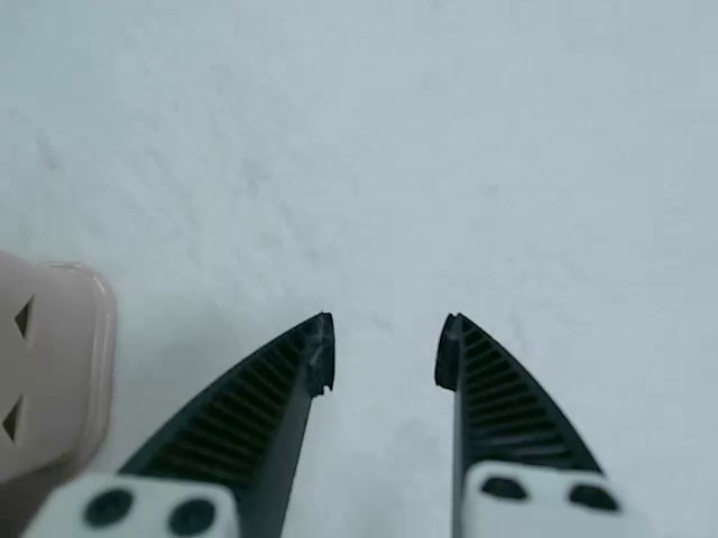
Give me the range from the camera to the spot at (143, 369). (Unit: cm) Return JSON.
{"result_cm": 20.2}
Give me the range from the camera to the spot at (143, 246). (Unit: cm) Return JSON.
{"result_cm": 20.7}
Is it the spot at (508, 471) or the spot at (361, 355) that's farther from the camera? Return JSON.
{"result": "spot at (361, 355)"}
Measure the spot at (241, 22) to the spot at (494, 284), straight line. (Unit: cm) Return JSON.
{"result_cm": 15.6}
Where along the depth axis is the spot at (189, 122), counting from the camera, in cm? Return JSON.
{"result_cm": 21.5}
Estimate the distance from the camera to the spot at (494, 284). (Unit: cm) Return JSON.
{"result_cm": 20.0}
Can you estimate how far the spot at (143, 246) is from the spot at (143, 369), in cm? Return JSON.
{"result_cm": 4.9}
